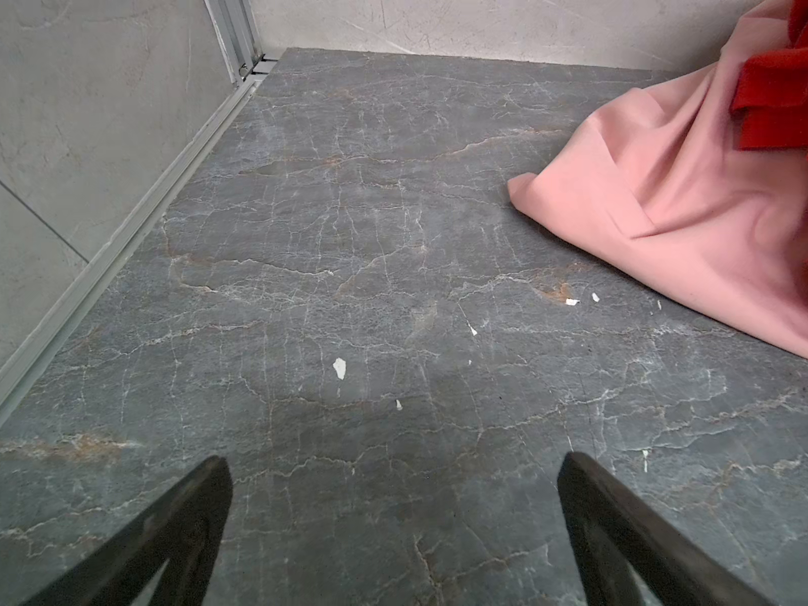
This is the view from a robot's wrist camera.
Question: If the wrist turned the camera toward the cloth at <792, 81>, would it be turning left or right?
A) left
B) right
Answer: B) right

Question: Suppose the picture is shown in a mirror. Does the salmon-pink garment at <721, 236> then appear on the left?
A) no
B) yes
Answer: B) yes

